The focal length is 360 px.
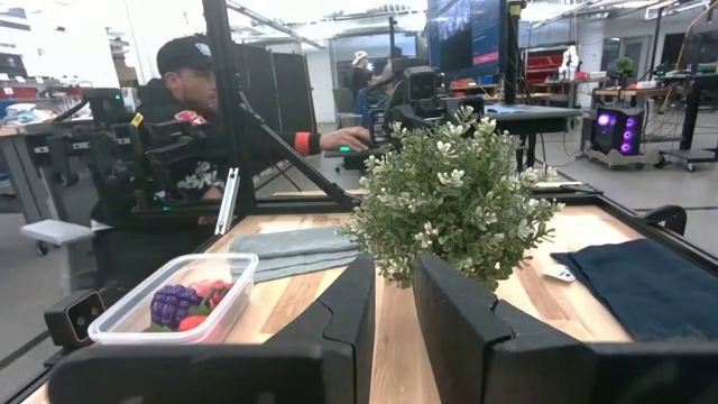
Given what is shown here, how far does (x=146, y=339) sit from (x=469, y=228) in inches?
11.65

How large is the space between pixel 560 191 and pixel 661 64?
4714mm

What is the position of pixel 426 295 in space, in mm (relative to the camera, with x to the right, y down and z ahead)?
(16, 22, 89)

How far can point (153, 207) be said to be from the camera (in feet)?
2.76

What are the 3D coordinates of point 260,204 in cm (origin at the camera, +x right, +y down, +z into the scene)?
(-22.4, -0.1, 82.7)

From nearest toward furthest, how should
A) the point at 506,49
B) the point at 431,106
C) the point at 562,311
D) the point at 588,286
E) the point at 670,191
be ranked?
the point at 562,311 → the point at 588,286 → the point at 431,106 → the point at 506,49 → the point at 670,191

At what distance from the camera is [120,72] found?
3778 millimetres

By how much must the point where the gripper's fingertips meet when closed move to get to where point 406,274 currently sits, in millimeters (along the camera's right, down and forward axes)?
(28, 38, 190)

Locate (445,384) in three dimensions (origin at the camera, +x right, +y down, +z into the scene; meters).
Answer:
(0.019, 0.039, 0.079)

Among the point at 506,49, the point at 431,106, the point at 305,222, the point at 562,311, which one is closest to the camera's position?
the point at 562,311

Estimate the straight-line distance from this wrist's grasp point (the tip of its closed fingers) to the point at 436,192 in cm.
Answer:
19.7

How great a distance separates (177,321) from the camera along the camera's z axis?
0.39m

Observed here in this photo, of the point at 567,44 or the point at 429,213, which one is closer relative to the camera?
the point at 429,213

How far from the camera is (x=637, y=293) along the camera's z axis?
416mm

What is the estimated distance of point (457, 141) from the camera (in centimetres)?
30.5

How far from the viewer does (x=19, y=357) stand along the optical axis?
172.8 centimetres

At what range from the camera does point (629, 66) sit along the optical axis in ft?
13.70

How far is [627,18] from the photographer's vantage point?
13.773 feet

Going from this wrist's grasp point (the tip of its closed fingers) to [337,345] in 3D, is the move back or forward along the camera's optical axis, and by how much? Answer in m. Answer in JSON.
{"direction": "back", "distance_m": 0.052}

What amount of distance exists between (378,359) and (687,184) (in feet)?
13.80

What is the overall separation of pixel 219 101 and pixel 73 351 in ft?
1.65

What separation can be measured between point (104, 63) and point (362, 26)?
9.022 ft

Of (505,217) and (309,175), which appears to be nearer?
(505,217)

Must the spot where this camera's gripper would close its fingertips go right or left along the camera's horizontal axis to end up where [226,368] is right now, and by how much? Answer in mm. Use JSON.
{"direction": "left", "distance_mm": 24}

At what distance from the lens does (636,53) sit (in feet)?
13.95

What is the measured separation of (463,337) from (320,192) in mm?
834

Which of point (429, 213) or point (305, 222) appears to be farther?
point (305, 222)
